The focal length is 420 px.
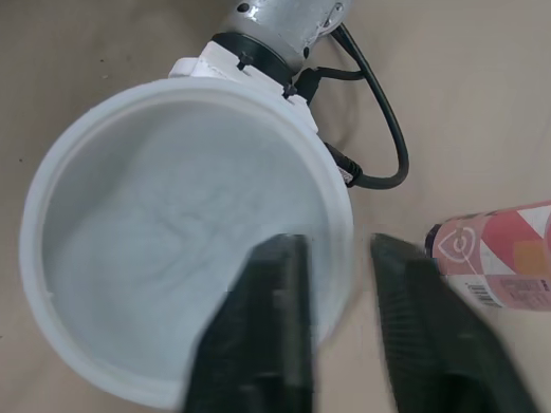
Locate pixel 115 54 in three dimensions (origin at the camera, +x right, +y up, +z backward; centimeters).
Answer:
(-8.9, 8.5, -23.4)

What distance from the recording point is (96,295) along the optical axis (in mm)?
98

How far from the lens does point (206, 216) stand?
112mm

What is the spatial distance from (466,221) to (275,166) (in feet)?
0.737

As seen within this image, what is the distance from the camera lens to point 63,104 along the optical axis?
22.1cm

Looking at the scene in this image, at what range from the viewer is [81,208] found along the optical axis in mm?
96

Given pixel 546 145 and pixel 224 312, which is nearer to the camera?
pixel 224 312

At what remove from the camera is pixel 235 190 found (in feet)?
0.362

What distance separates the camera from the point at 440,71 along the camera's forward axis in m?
0.335

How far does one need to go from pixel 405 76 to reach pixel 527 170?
156 millimetres

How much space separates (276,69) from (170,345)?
14.7 centimetres

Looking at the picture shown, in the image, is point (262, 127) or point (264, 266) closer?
point (264, 266)

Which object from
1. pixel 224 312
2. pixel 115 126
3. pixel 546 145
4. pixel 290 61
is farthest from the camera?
pixel 546 145

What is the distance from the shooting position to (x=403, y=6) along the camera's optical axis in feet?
1.069

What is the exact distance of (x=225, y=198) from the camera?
111 millimetres

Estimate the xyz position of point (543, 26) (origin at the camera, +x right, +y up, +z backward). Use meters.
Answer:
(0.273, 0.184, -0.407)

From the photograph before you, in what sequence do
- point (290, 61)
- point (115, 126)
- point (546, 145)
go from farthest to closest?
point (546, 145)
point (290, 61)
point (115, 126)

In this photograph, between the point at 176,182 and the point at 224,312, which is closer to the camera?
the point at 224,312

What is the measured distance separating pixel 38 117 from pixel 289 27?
0.134 metres

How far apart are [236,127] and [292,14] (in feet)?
0.413

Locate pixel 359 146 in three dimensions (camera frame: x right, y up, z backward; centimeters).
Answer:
(5.9, 4.2, -29.1)

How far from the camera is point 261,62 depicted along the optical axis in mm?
198

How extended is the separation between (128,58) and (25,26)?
0.050 meters
